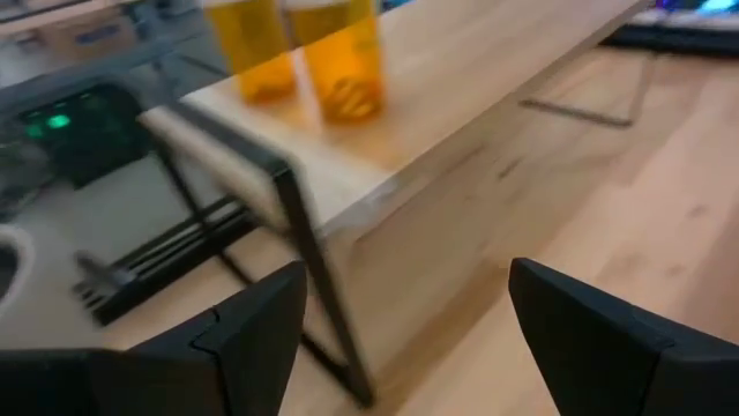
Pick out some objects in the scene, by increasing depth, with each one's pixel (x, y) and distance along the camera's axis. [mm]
orange transparent cup: [340, 42], 177 mm
orange transparent cup: [251, 34], 218 mm
black electronic device: [88, 134], 2164 mm
cardboard box: [86, 37], 2440 mm

